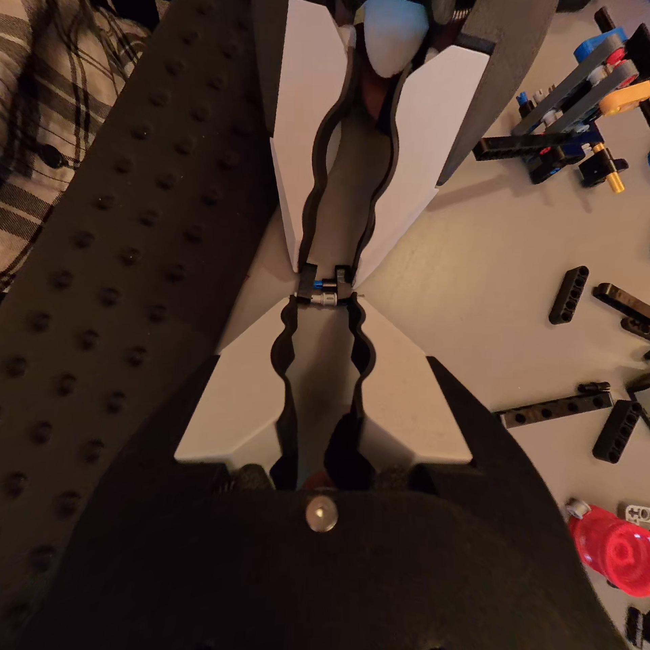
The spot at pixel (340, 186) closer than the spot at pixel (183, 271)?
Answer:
no
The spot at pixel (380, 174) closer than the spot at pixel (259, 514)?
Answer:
no
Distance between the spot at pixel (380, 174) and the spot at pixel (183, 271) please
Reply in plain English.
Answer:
Measured in 3D, the distance from the spot at pixel (380, 174) to the spot at pixel (183, 271) is 5.2 inches.
